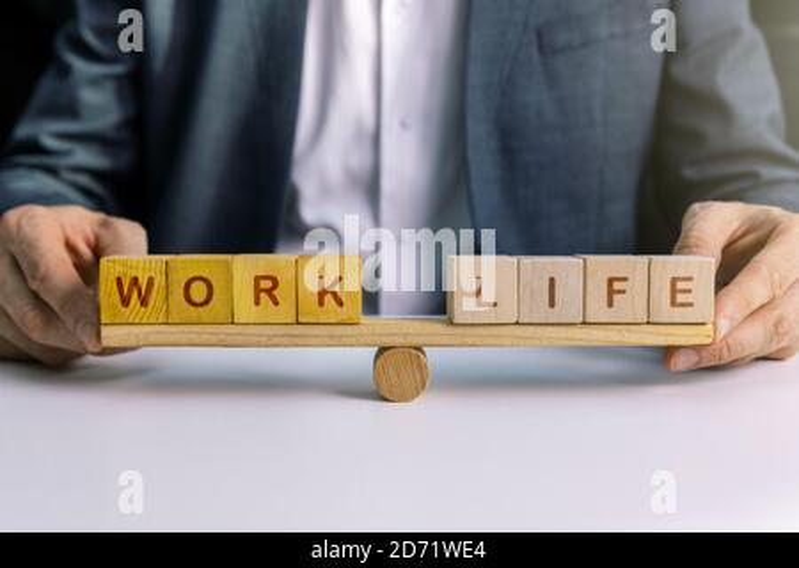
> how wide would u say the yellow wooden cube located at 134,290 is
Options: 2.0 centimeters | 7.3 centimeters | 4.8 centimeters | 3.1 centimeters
3.1 centimeters
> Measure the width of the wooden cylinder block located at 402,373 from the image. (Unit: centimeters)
2.5 centimeters.
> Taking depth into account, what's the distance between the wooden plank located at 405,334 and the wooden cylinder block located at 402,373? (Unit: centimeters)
2.2 centimeters.
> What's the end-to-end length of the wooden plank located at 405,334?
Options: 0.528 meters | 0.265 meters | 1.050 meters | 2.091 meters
0.265 meters
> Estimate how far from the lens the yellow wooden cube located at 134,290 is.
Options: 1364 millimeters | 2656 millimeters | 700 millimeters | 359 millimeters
700 millimeters
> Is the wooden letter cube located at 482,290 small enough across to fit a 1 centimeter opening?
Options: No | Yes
No
